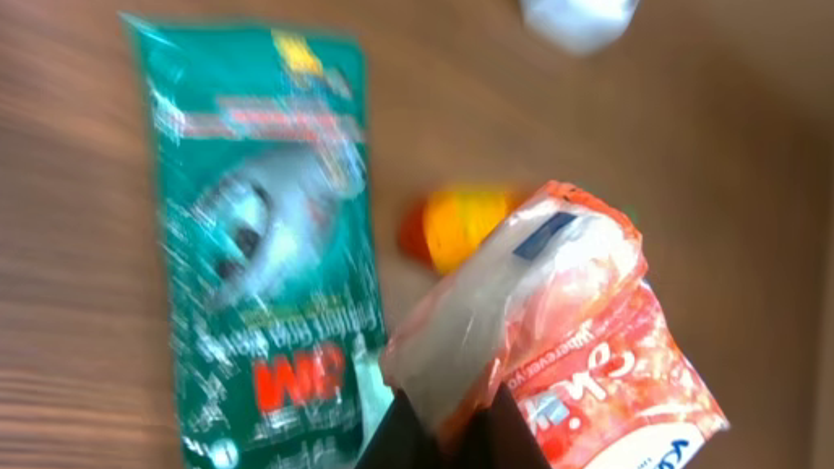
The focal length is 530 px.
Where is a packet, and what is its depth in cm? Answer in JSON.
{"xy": [255, 86], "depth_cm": 31.5}
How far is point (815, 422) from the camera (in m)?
0.820
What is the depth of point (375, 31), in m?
0.381
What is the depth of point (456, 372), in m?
0.084
